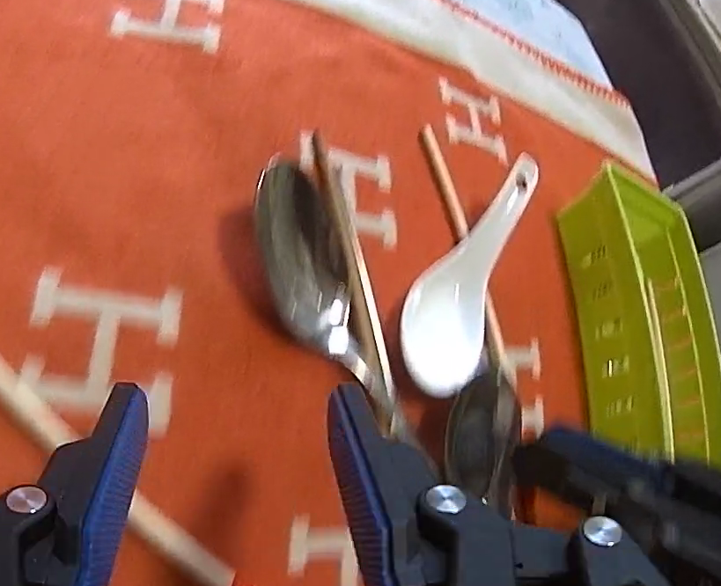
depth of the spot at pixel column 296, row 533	16.1 cm.
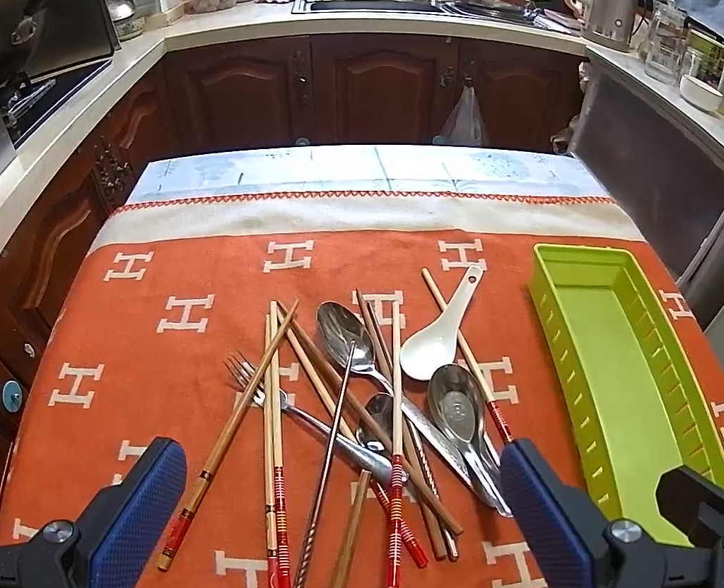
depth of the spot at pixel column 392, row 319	37.1 cm.
